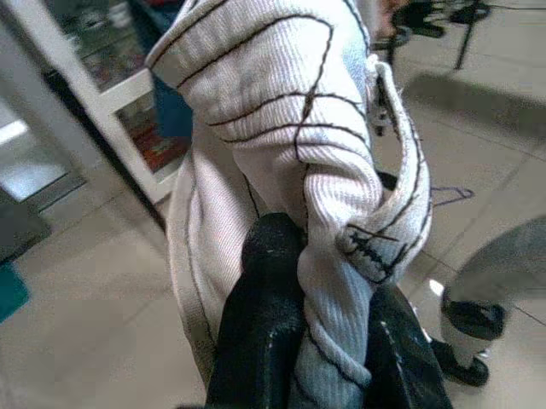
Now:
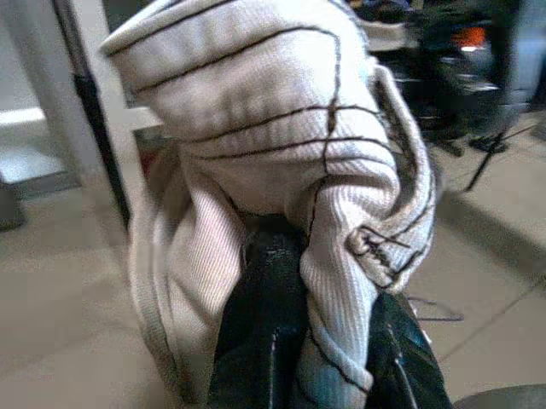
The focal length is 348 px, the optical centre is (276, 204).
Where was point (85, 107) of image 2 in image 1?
[63, 101]
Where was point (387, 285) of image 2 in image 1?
on the gripper
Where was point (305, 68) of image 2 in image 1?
moved
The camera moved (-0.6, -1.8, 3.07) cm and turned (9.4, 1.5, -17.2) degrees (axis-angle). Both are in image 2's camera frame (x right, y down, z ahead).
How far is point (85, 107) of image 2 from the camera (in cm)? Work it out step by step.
Same point in image 1: (63, 101)
Lens distortion: small
Without the rotation = (63, 101) rotated by (-9.4, -1.5, 17.2) degrees = (92, 102)
Disparity in x = 92 - 85 = 7 px, too small to triangulate
Depth by eye: about 52.2 cm
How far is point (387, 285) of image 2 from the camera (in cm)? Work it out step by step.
Same point in image 1: it moves with the camera, so can't triangulate
Depth by eye: about 6.2 cm
